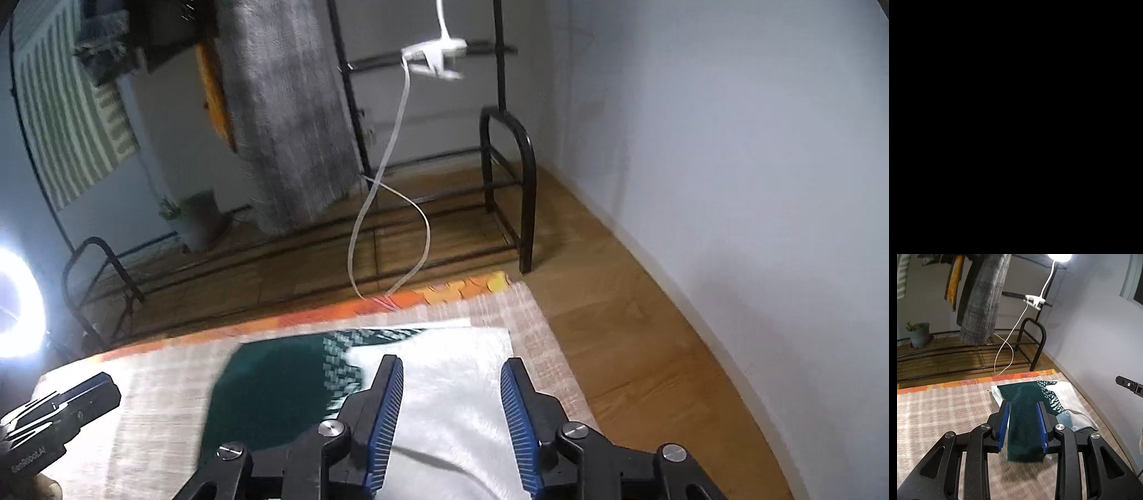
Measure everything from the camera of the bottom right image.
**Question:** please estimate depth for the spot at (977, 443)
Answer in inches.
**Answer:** 2.3 inches

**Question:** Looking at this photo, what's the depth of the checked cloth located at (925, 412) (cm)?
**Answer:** 21.9 centimetres

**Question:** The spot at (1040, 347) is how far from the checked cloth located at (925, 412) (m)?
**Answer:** 0.812 metres

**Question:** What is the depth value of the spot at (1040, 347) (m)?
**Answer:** 0.854 metres

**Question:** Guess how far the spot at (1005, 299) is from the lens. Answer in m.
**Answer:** 1.081 metres

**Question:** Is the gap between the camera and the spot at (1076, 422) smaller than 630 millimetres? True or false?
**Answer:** true

